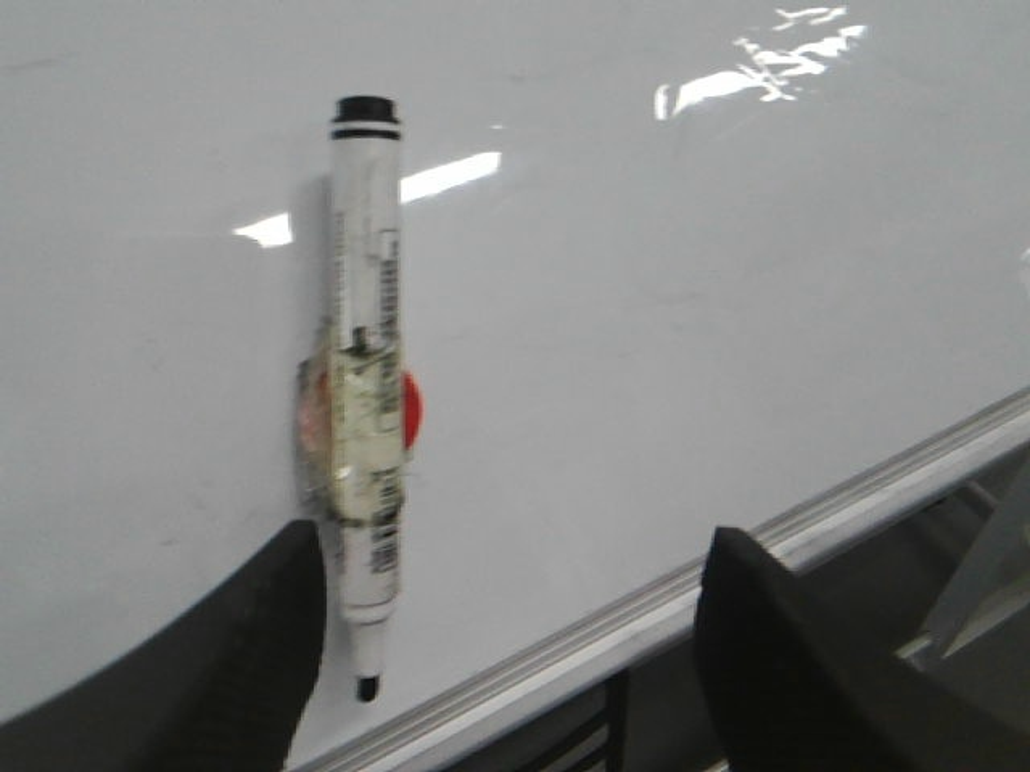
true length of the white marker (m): 0.14
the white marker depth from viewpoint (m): 0.18
